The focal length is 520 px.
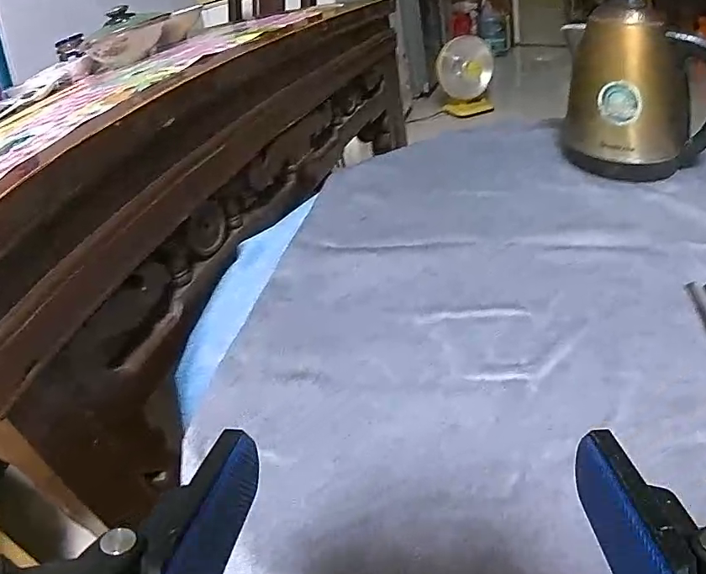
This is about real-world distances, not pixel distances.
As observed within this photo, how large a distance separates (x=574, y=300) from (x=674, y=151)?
0.998ft

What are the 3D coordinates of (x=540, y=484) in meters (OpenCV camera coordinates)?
(0.108, 0.116, 0.274)

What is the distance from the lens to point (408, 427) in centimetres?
32.9

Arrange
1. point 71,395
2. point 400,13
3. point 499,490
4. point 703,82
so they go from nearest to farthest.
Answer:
point 499,490 → point 71,395 → point 400,13 → point 703,82

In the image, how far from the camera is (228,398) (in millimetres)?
374

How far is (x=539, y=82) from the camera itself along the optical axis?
302.8 centimetres

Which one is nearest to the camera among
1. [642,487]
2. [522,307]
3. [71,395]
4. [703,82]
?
[642,487]

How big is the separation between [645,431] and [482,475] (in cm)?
11.2

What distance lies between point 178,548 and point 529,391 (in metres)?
0.301

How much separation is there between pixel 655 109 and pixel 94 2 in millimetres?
1637

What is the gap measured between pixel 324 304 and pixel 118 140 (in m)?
0.223

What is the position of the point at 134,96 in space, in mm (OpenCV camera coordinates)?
(-202, -172, 418)

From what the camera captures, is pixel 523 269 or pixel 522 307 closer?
pixel 522 307

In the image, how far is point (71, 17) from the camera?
4.167ft

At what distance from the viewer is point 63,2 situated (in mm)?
1219

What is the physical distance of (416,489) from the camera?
28.9 cm

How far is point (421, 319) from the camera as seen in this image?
41.6 centimetres

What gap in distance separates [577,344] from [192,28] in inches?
35.72

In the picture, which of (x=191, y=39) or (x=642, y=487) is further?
(x=191, y=39)

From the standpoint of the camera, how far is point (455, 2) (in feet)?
13.039

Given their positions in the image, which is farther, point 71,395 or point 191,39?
point 191,39

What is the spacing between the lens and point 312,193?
2.305ft

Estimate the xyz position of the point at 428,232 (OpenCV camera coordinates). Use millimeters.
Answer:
(76, -56, 522)
